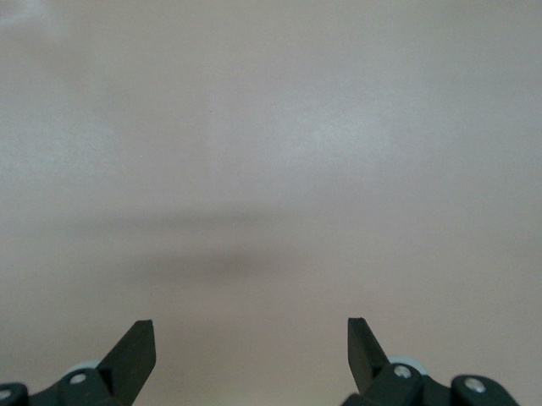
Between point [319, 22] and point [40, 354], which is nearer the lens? Point [319, 22] sits closer.
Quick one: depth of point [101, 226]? 63.7 centimetres.
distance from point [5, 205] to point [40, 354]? The distance is about 31.4 centimetres.
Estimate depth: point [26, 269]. 65.1 centimetres or so.
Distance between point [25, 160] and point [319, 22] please That's roughly 60.7 centimetres.
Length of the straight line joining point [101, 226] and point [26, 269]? roughly 18.2 centimetres
